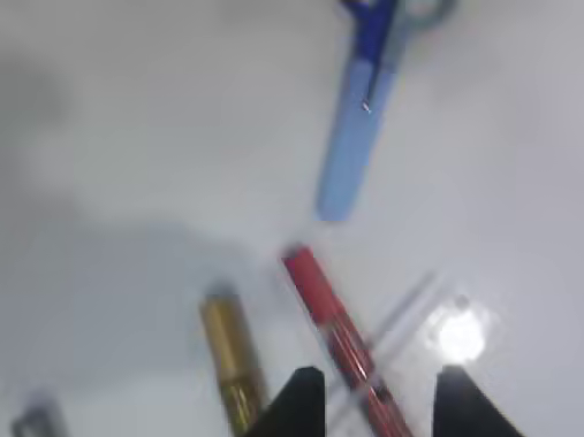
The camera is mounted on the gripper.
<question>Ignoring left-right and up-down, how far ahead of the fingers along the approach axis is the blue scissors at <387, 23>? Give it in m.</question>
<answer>0.153 m.</answer>
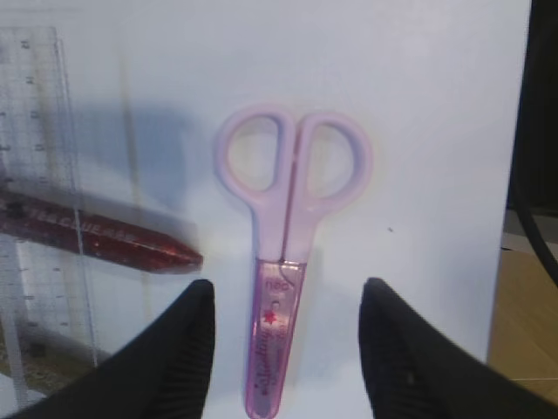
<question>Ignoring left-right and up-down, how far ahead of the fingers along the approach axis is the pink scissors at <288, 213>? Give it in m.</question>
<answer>0.037 m.</answer>
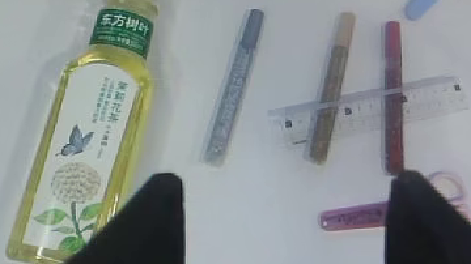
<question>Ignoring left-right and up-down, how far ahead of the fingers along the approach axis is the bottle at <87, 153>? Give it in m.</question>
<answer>0.251 m.</answer>
